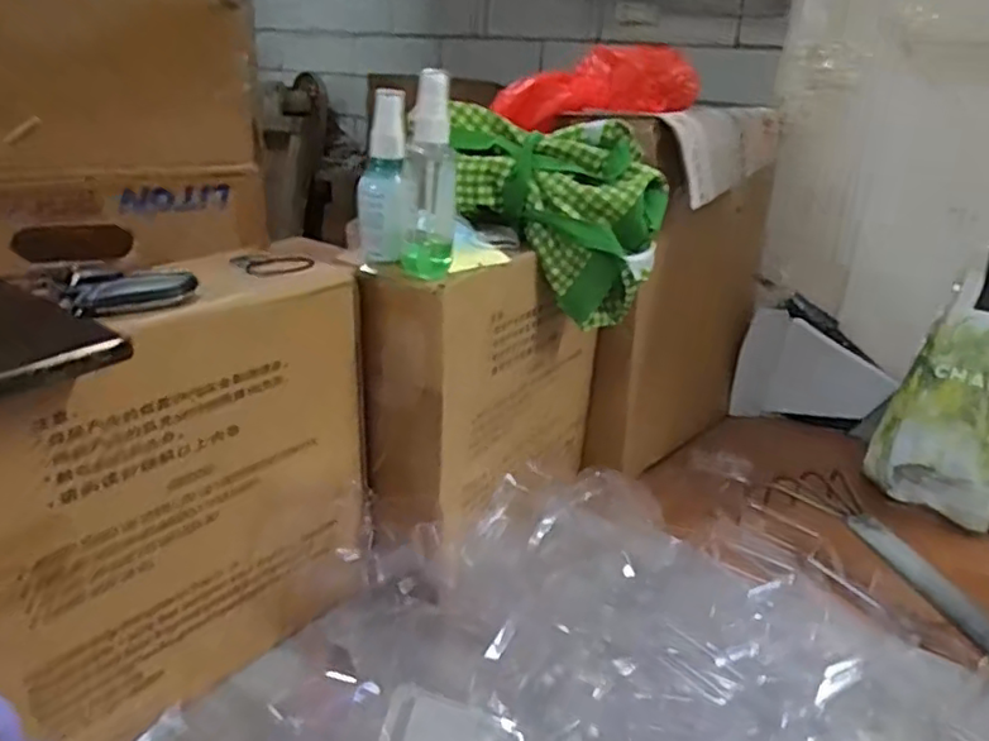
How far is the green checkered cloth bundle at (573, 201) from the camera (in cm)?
63.3
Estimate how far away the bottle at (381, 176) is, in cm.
53.7
